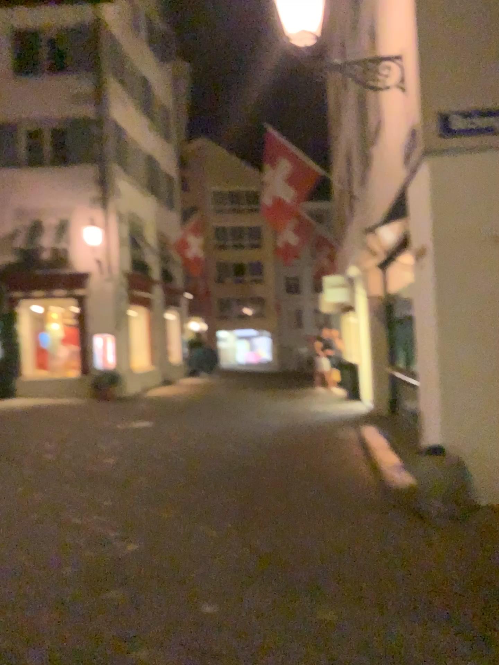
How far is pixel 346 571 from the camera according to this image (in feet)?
11.6

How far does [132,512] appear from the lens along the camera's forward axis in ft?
15.7

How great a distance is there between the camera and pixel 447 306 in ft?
15.6

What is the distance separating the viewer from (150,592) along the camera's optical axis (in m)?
3.34

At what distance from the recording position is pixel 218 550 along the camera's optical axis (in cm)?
392

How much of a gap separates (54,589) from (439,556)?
2446 mm

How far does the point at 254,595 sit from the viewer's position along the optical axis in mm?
3273

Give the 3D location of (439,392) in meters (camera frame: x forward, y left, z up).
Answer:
(4.78, -1.62, -0.57)

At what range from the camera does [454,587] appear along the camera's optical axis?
10.8 ft

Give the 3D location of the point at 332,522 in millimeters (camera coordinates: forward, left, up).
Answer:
(4359, -652, -1524)

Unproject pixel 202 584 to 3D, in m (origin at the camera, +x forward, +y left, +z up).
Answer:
(3.42, 0.28, -1.58)

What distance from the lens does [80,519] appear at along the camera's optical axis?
15.1ft

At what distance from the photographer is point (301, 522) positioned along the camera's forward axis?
4391mm

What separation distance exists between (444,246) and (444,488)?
6.61ft
